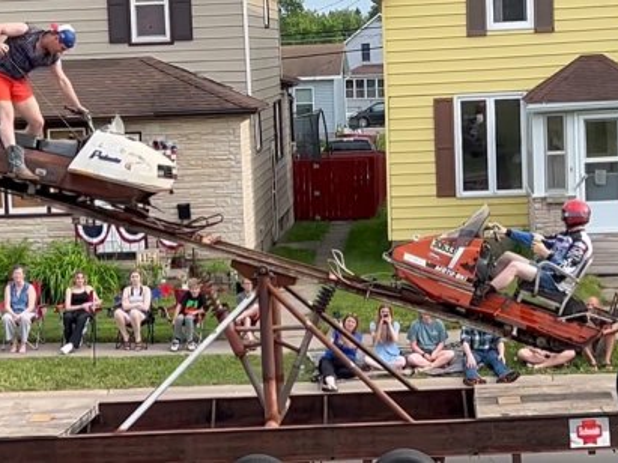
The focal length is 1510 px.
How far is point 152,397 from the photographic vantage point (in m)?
11.5

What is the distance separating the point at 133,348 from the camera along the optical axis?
67.8ft

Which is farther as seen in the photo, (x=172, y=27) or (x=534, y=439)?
(x=172, y=27)

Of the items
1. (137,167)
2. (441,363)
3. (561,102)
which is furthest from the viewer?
(561,102)

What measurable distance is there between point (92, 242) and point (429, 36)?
696 centimetres

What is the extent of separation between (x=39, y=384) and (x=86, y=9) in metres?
10.3

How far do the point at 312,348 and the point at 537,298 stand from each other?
823cm

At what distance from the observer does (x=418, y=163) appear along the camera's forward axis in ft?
89.5

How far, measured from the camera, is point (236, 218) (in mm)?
26023

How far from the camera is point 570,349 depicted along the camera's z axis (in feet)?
40.4

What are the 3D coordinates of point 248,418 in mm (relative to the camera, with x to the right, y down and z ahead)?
(-515, 1602, 12936)

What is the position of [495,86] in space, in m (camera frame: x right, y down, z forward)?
(3.31, -2.57, 26.94)

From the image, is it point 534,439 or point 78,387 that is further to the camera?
point 78,387

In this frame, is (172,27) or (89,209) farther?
(172,27)

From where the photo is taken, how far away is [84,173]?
11.0 meters

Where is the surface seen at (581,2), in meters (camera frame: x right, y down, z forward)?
(4.76, -4.02, 26.64)

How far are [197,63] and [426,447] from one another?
16.8 meters

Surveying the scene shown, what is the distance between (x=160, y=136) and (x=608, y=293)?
7909 mm

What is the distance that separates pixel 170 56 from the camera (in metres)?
27.2

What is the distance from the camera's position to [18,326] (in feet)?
68.2

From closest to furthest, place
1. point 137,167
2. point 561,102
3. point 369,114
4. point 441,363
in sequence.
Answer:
point 137,167
point 441,363
point 561,102
point 369,114

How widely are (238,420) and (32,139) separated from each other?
10.6ft

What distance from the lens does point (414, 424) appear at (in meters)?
11.2
